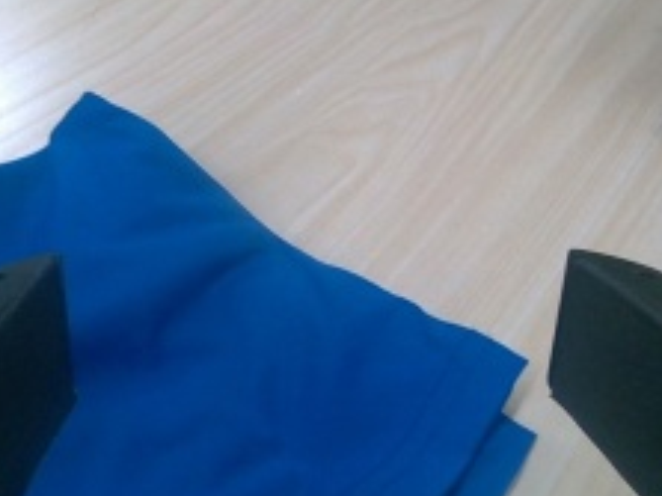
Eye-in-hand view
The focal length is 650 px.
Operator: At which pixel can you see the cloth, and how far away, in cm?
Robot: <215, 381>, 19.8 cm
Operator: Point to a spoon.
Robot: not in this picture
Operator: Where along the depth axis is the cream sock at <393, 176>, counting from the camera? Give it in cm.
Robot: not found
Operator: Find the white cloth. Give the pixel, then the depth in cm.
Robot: not in the image
